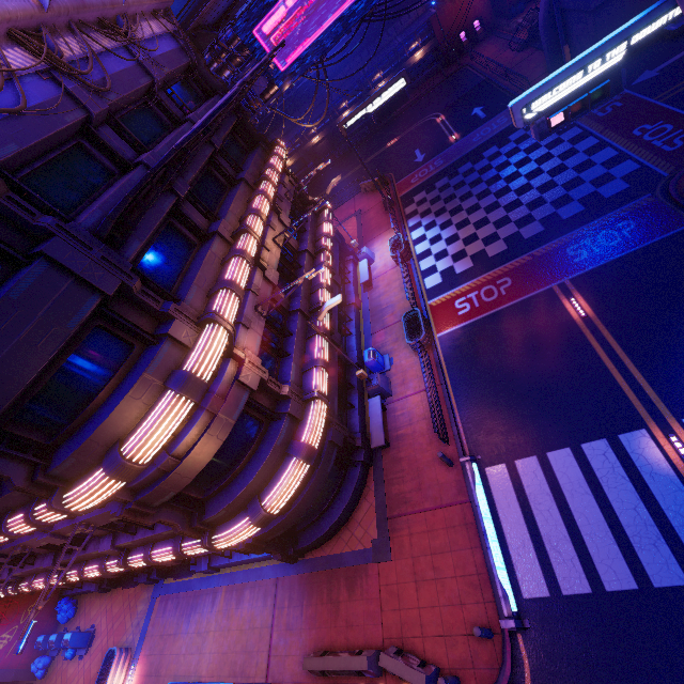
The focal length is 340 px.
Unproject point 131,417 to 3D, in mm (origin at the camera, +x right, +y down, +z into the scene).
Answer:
(-5220, 1873, 8500)

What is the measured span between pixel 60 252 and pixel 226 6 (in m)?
20.3

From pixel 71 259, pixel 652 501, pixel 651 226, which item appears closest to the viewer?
pixel 71 259

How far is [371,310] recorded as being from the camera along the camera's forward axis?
21.4 m

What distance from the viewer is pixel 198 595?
16.6 m

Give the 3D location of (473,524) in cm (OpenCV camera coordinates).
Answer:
(439, 606, 1137)

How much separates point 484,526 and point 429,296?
11843mm

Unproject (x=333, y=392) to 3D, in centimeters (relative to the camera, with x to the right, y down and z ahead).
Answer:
(-36, 225, 1518)

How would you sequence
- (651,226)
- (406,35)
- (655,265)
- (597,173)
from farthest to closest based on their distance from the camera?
(406,35)
(597,173)
(651,226)
(655,265)

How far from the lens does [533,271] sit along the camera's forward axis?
16.0 meters

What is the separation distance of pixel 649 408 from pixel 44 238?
16877mm

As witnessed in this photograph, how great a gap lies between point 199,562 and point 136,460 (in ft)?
38.2

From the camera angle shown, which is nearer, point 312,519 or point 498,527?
point 498,527

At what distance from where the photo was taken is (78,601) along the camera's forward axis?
2220 cm

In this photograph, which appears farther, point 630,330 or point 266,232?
point 266,232

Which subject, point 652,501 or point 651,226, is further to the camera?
point 651,226

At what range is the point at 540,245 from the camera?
1670cm

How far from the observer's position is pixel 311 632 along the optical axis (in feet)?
40.9

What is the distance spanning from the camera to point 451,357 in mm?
16000

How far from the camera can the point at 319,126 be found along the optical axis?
44.8m

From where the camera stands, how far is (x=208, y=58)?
2184cm

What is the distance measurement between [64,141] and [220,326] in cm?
667

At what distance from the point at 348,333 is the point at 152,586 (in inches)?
698
